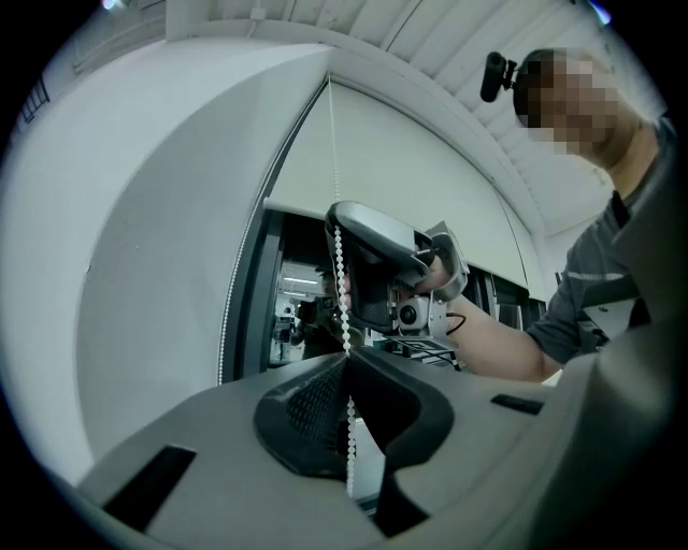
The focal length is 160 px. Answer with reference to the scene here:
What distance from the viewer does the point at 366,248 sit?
14.4 cm

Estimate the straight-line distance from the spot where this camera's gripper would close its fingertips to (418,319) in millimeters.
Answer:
75

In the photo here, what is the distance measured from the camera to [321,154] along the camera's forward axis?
1.213ft

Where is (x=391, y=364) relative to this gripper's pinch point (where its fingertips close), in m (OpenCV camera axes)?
(0.017, -0.005, -0.033)

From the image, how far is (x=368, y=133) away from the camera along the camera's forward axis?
495 millimetres

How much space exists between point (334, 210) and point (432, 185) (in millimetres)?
624

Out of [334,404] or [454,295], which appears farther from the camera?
[454,295]

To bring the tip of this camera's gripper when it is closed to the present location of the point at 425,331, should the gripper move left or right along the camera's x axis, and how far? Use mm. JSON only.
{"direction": "right", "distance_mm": 74}

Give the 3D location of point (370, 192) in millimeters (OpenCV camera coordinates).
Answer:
(68, -205, 388)

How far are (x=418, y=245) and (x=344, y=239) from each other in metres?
0.078

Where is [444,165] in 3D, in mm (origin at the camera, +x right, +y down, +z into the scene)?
(541, -575, 693)

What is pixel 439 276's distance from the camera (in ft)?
0.538

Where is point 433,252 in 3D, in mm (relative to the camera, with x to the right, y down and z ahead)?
(98, -22, 163)

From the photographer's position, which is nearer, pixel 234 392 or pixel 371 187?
pixel 234 392

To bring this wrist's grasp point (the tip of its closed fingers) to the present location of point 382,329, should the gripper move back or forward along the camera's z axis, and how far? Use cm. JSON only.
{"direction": "forward", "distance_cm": 6.1}

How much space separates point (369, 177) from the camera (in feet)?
1.329

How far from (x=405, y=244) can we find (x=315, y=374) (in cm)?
12.4

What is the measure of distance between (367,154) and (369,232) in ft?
1.527

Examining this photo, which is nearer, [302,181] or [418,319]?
[418,319]

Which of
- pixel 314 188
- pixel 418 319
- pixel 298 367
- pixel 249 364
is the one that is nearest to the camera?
pixel 298 367

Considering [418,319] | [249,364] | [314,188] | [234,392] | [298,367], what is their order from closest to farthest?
[234,392] → [298,367] → [418,319] → [249,364] → [314,188]

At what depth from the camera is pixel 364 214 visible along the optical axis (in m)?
0.128

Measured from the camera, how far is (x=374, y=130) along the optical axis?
0.525 meters

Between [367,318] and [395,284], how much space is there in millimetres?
52

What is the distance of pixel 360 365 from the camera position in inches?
3.50

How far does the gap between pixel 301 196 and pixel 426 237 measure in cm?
26.2

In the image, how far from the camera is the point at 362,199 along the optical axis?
37.0 cm
